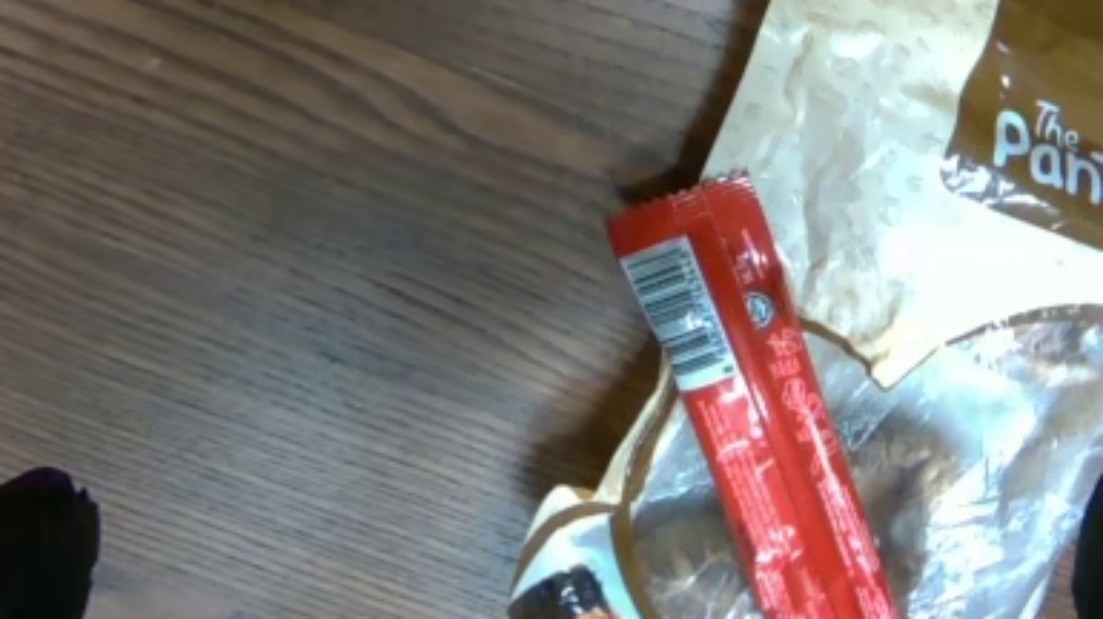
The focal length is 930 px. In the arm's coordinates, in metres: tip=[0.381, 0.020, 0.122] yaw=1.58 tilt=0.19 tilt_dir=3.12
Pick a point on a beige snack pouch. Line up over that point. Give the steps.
Beige snack pouch: at (1075, 179)
Where the gripper would land: (560, 195)
Error right in the picture ≈ 0.107 m
Error up in the picture ≈ 0.011 m
Picture right, in the arm's axes = (cos(yaw), sin(yaw)) = (cos(1.58), sin(1.58)) = (-0.009, 1.000)
Picture up, in the arm's axes = (-sin(yaw), cos(yaw)) = (-1.000, -0.009)
Move = error right × picture right + error up × picture up = 0.107 × (-0.009, 1.000) + 0.011 × (-1.000, -0.009) = (-0.012, 0.107) m
Goal = tip + move = (0.381, 0.020) + (-0.012, 0.107) = (0.369, 0.127) m
Length of the move = √((-0.012)² + 0.107²) = 0.108 m
Lined up to begin with (within 0.02 m)? 0.108 ≥ 0.02, so no
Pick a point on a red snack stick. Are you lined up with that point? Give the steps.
Red snack stick: at (694, 245)
Where the gripper would land: (560, 195)
Error right in the picture ≈ 0.029 m
Error up in the picture ≈ -0.005 m
Picture right, in the arm's axes = (cos(yaw), sin(yaw)) = (cos(1.58), sin(1.58)) = (-0.009, 1.000)
Picture up, in the arm's axes = (-sin(yaw), cos(yaw)) = (-1.000, -0.009)
Move = error right × picture right + error up × picture up = 0.029 × (-0.009, 1.000) + (-0.005) × (-1.000, -0.009) = (0.005, 0.029) m
Goal = tip + move = (0.381, 0.020) + (0.005, 0.029) = (0.386, 0.049) m
Length of the move = √(0.005² + 0.029²) = 0.029 m
Lined up (within 0.02 m)? 0.029 ≥ 0.02, so no
